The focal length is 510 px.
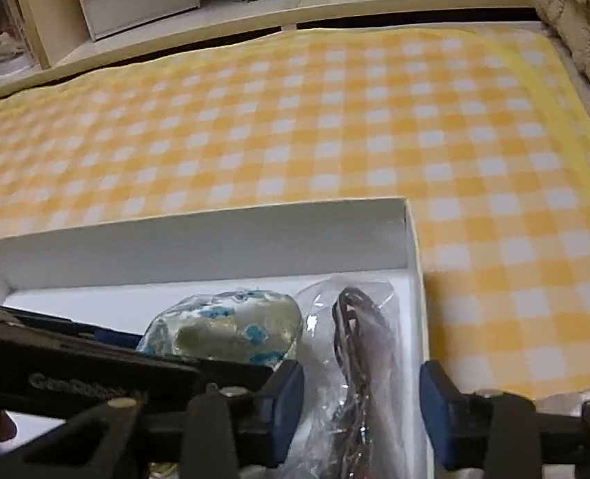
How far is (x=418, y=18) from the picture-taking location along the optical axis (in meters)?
0.56

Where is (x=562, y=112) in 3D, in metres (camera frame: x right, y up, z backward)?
(0.212, 0.104, -0.363)

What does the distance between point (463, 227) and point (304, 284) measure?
0.339 feet

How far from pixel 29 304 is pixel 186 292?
13.6cm

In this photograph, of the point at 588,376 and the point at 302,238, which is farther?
the point at 302,238

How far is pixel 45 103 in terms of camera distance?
59.4cm

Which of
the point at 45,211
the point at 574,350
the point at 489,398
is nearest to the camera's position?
the point at 489,398

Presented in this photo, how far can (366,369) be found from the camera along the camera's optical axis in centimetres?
23.1

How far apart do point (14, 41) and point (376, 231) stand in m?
0.72

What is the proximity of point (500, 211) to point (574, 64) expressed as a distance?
21.0 cm

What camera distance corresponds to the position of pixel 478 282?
0.893ft

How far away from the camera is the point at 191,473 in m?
0.07

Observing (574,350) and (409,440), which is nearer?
(409,440)

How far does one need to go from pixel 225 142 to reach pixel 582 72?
325mm

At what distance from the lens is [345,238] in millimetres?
282

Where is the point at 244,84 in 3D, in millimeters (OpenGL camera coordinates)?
(-53, 154, -495)

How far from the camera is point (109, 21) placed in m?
0.68

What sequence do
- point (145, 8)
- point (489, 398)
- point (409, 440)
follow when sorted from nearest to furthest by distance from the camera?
point (489, 398) < point (409, 440) < point (145, 8)

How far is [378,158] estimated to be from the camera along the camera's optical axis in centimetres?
36.9

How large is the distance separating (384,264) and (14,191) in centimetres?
38.7

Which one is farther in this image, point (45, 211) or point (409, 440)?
point (45, 211)

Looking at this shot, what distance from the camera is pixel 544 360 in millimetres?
229

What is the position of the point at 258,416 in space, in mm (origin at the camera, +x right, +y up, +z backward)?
(-8, -36, -100)
